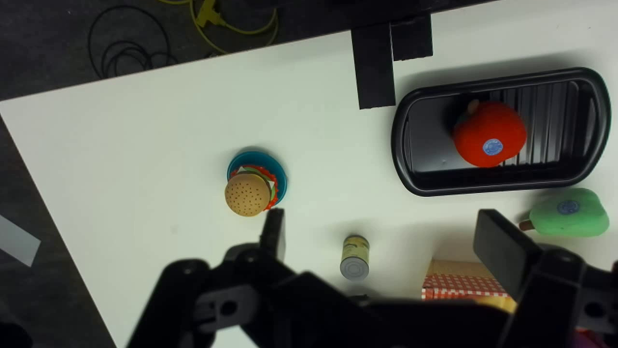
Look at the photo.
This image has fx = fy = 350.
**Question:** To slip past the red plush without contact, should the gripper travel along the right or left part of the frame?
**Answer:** Left

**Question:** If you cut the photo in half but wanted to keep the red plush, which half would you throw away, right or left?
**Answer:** Left

